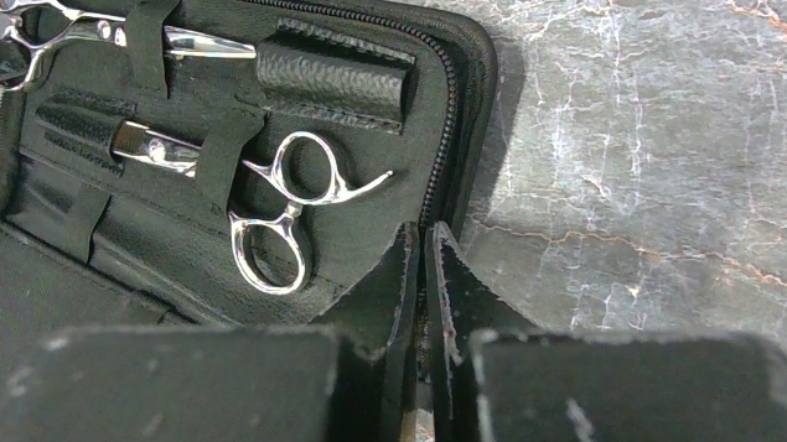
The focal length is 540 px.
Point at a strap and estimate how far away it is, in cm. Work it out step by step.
Pixel: (239, 126)
Opposite edges: (206, 196), (243, 111)
Size in the image = sqrt((243 - 206)^2 + (196 - 111)^2) = 93 px
True size ≈ 3.2 cm
Depth = focal length * true size / size in the image = 540 * 3.2 / 93 = 18.6 cm
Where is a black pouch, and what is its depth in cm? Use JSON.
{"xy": [89, 244], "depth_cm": 21.4}
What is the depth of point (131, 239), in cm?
20.7
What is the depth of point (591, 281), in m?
0.147
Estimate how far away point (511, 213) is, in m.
0.156
